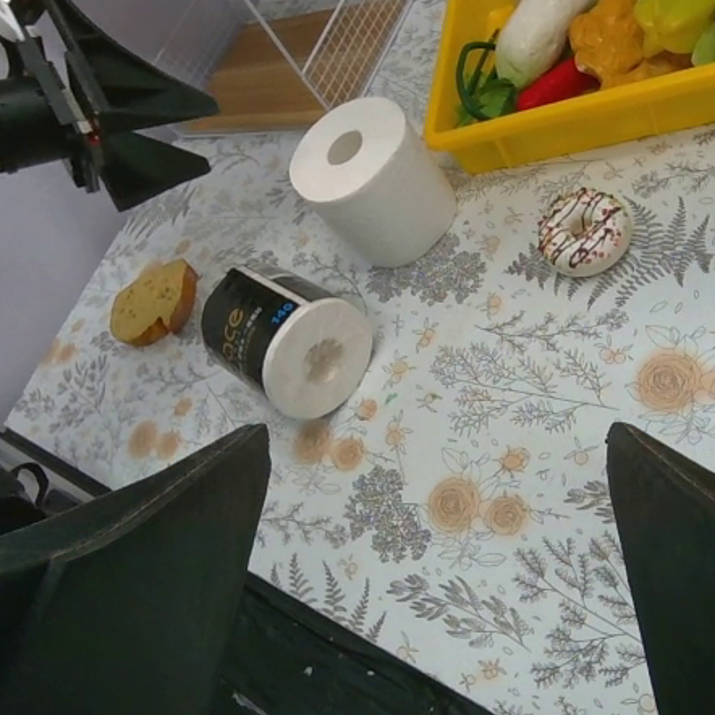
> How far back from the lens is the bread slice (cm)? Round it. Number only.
68
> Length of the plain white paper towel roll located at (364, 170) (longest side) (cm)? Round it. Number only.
14
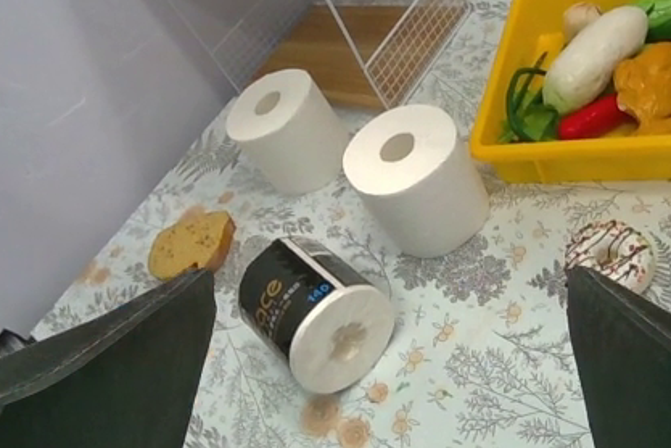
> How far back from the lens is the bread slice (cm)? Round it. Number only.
74
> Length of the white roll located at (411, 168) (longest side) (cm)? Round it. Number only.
14
